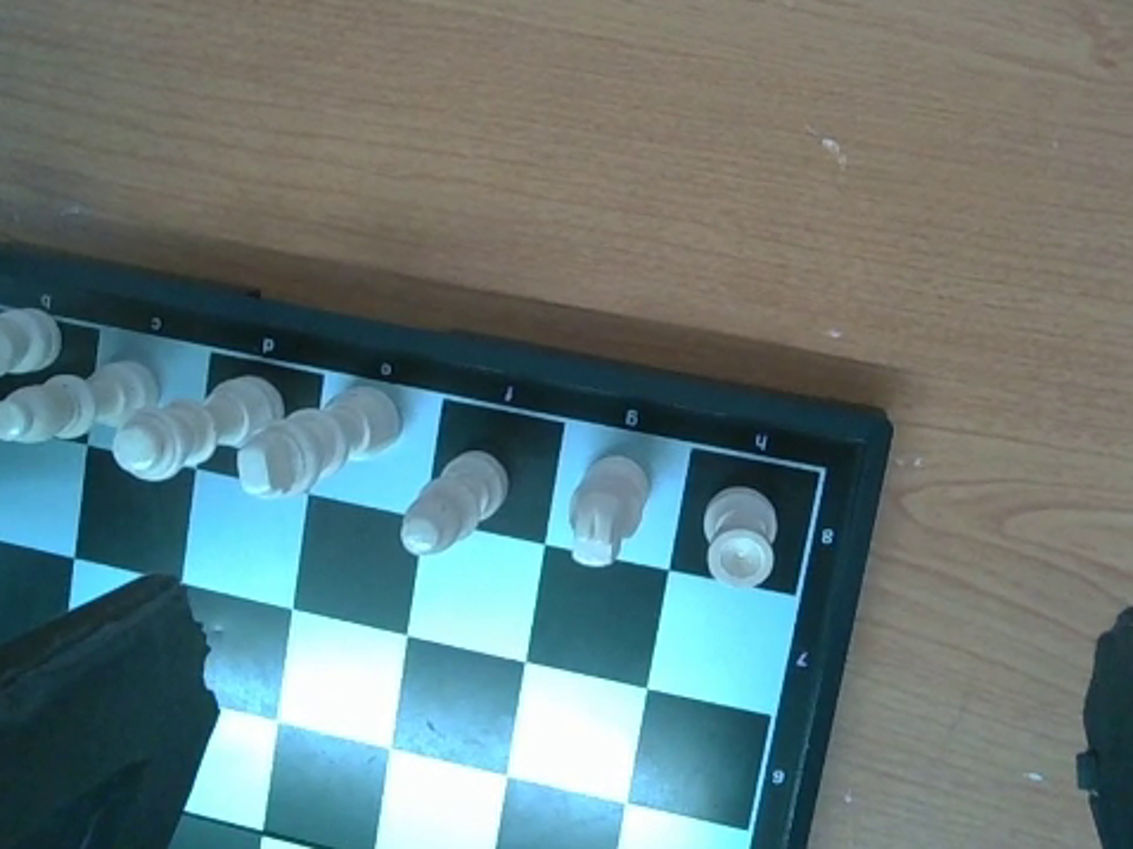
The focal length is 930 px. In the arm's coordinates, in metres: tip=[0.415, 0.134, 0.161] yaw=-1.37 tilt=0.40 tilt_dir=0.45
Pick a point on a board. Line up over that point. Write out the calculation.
Board: pixel (491, 710)
Going straight down, the gripper lands at: (715, 424)
Error right in the picture ~ -0.056 m
Error up in the picture ~ -0.076 m
Picture right, in the arm's axes = (cos(yaw), sin(yaw)) = (cos(-1.37), sin(-1.37)) = (0.199, -0.980)
Picture up, in the arm's axes = (-sin(yaw), cos(yaw)) = (0.980, 0.199)
Move = error right * picture right + error up * picture up = -0.056 * (0.199, -0.980) + (-0.076) * (0.980, 0.199) = (-0.086, 0.040) m
New position = tip + move = (0.415, 0.134) + (-0.086, 0.040) = (0.329, 0.174) m
Distance to move = sqrt((-0.086)**2 + 0.040**2) = 0.095 m
Lined up before the move (within 0.02 m)? 0.095 >= 0.02, so no
